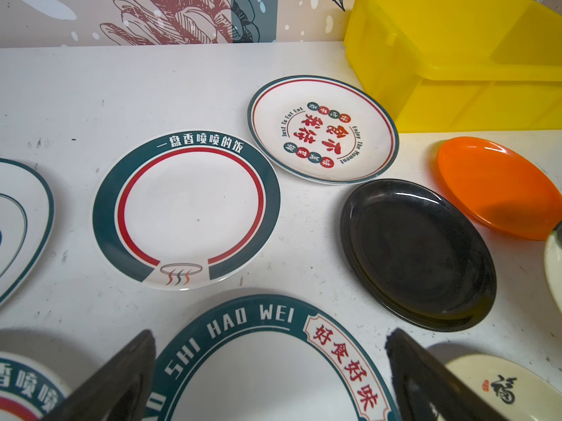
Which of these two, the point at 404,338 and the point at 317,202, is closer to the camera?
the point at 404,338

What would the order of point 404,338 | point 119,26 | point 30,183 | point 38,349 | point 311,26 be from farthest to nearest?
point 311,26
point 119,26
point 30,183
point 38,349
point 404,338

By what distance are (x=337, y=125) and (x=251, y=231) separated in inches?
8.06

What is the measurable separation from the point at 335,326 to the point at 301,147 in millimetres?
201

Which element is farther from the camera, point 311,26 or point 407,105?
point 311,26

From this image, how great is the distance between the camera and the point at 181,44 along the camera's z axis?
411 mm

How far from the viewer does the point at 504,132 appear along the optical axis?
0.40 m

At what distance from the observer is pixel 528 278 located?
0.860ft

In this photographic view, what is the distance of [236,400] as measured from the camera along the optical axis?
16.9cm

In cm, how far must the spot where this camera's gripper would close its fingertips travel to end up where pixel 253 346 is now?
10.5

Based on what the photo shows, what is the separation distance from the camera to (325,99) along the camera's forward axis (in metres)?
0.36

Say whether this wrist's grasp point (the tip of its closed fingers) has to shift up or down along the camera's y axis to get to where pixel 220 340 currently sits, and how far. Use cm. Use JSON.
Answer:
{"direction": "down", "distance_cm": 4.4}

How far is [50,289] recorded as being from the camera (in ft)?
0.61

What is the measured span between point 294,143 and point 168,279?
0.691ft

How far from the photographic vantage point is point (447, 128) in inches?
14.58

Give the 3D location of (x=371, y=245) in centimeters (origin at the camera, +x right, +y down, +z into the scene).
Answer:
(9.2, 3.3, 24.9)

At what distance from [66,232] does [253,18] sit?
444mm

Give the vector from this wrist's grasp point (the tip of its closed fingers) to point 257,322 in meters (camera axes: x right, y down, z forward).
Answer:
(-0.014, 0.035, 0.096)

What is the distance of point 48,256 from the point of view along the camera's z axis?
0.20 m

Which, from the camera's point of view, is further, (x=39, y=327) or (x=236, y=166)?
(x=236, y=166)

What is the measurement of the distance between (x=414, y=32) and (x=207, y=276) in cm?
55.3

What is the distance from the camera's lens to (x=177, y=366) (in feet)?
0.55

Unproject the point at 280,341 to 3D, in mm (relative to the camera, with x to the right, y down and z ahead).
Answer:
(-1, 97, 190)

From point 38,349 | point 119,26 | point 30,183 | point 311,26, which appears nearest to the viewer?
point 38,349

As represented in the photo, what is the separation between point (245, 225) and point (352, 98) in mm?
256

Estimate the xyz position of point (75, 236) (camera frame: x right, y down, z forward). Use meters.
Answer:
(-0.192, 0.023, 0.213)

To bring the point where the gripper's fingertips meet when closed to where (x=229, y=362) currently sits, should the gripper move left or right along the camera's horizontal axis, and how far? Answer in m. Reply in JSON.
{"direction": "left", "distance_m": 0.034}
